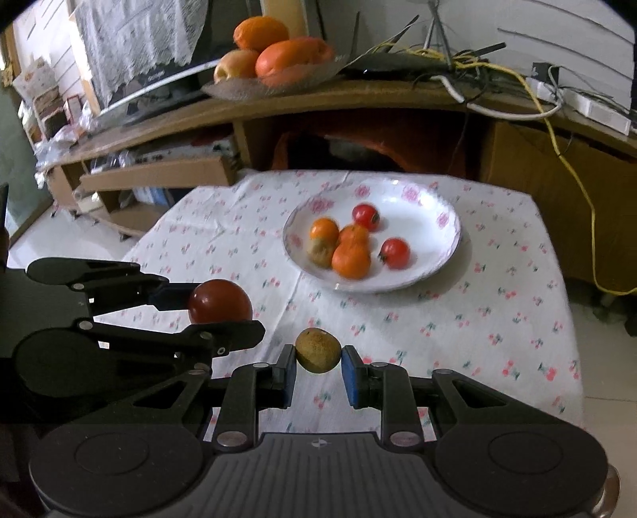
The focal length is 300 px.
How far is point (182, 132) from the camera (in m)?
0.576
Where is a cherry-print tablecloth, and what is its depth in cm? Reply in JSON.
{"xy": [457, 318], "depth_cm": 23.5}
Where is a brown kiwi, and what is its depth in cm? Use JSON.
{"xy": [317, 350], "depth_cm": 13.7}
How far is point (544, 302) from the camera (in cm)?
22.2
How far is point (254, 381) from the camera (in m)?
0.086
